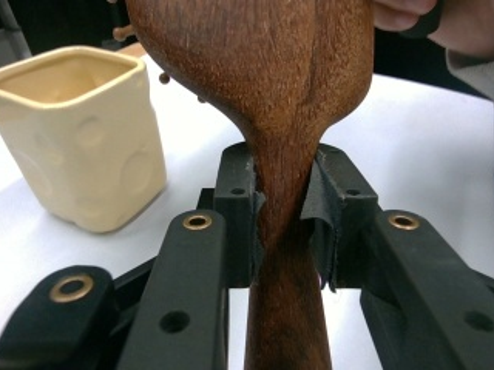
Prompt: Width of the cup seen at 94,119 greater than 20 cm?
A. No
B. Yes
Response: A

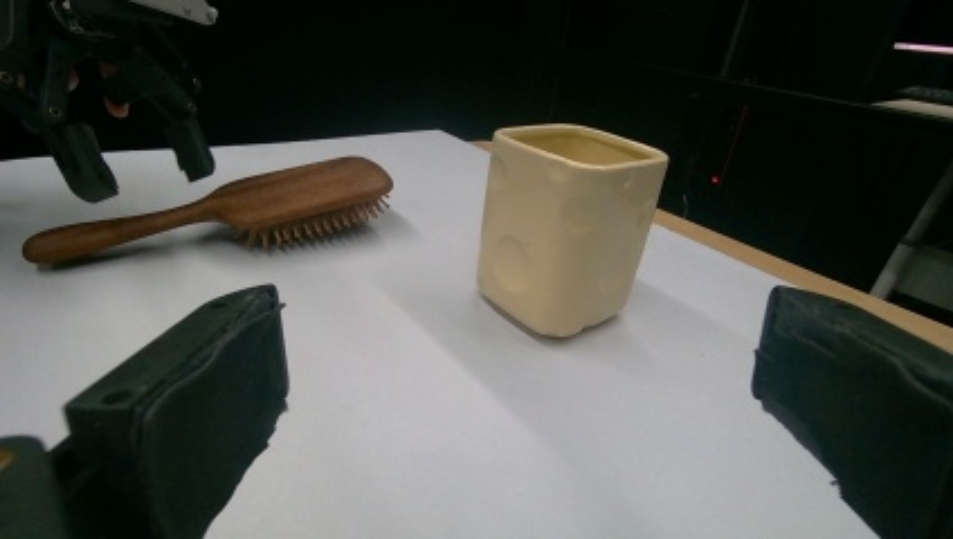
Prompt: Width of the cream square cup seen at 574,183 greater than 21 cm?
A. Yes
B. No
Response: B

